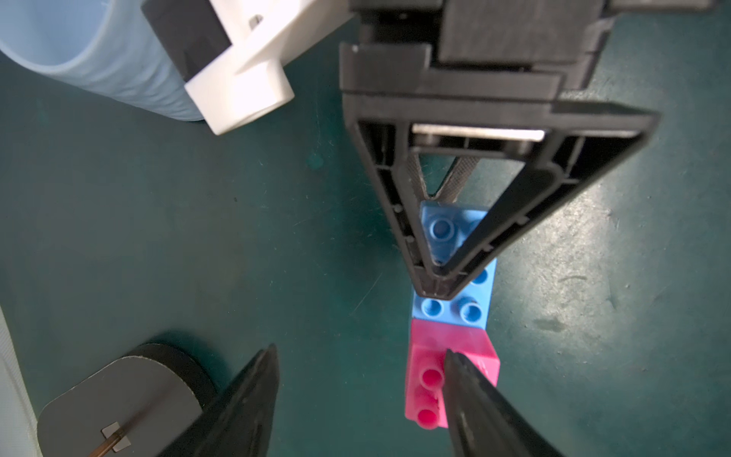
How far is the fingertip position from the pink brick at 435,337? 30 millimeters
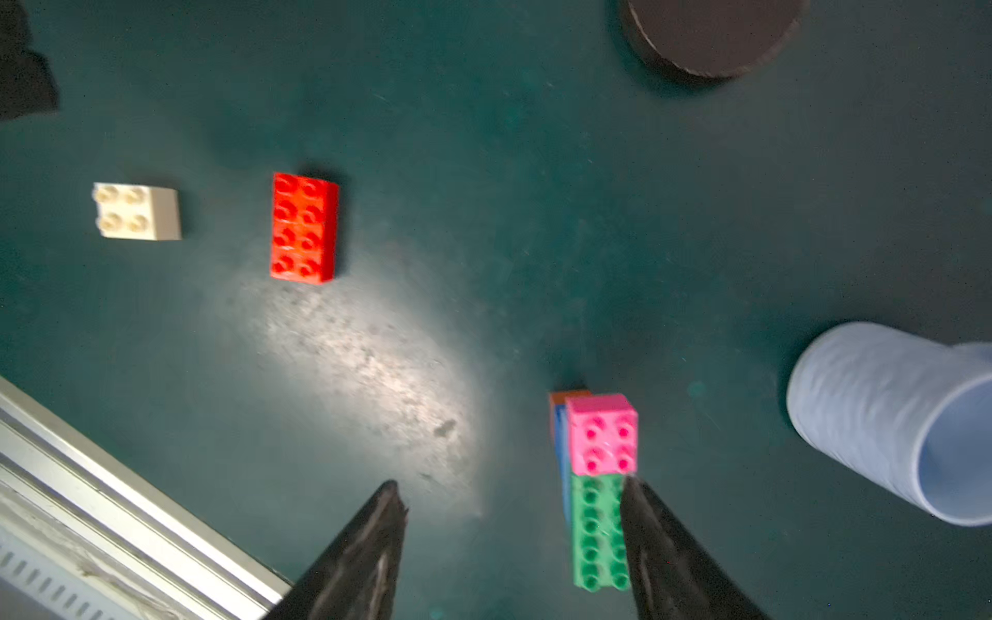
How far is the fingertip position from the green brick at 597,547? 120 millimeters
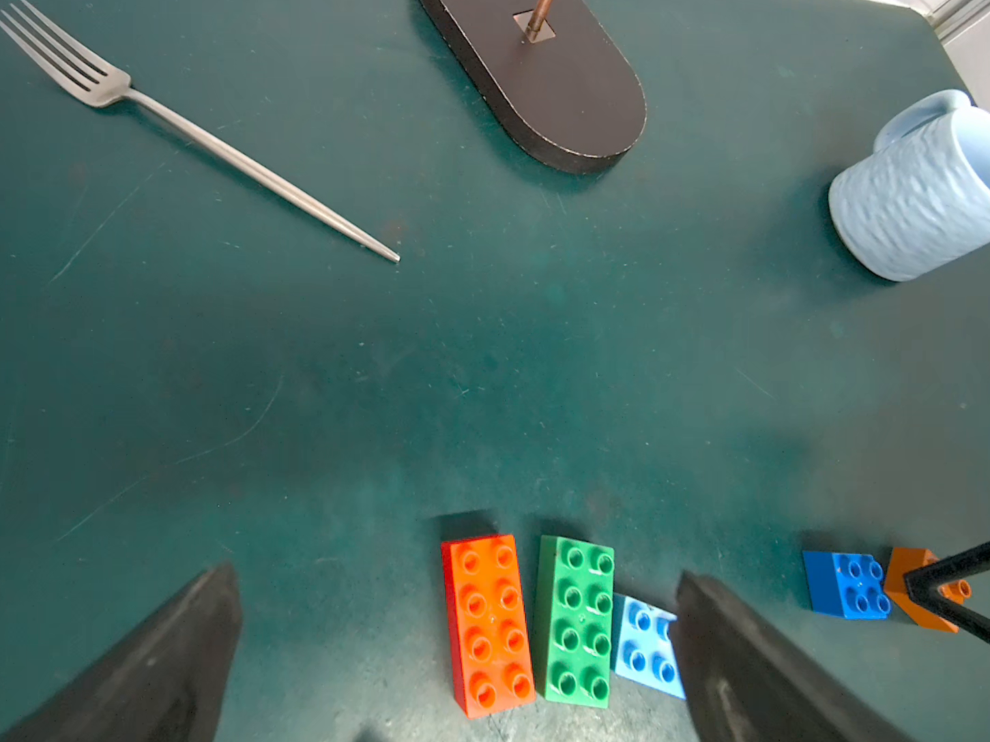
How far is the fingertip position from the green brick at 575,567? 141 millimeters
